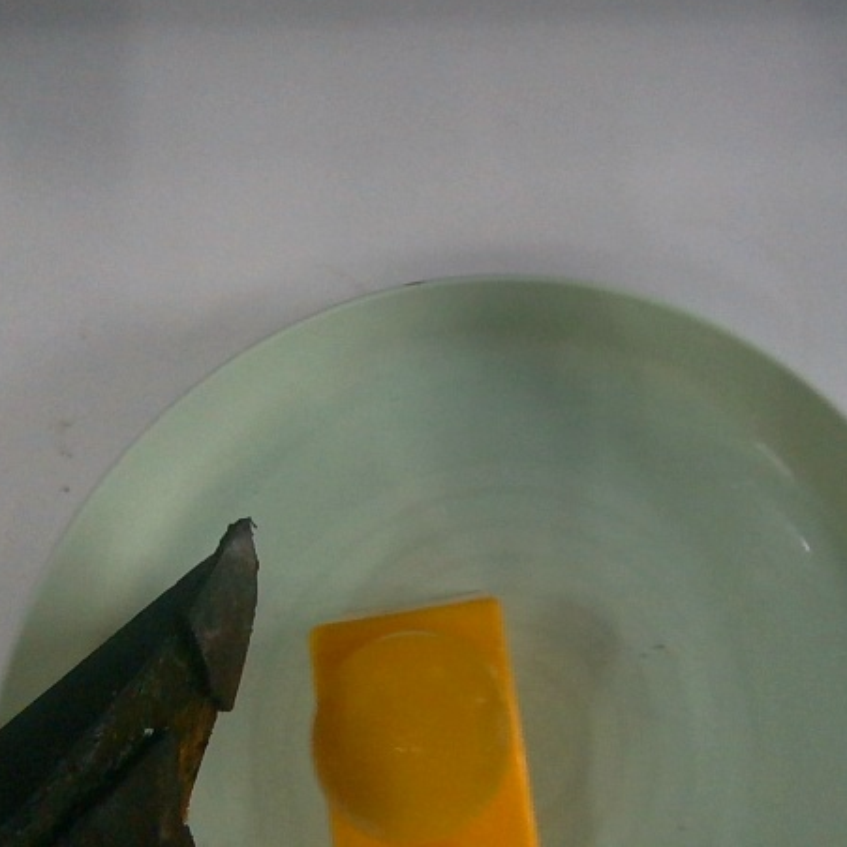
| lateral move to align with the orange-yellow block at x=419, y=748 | 1.7 cm to the left. |
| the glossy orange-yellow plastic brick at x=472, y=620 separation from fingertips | 1.5 cm. |
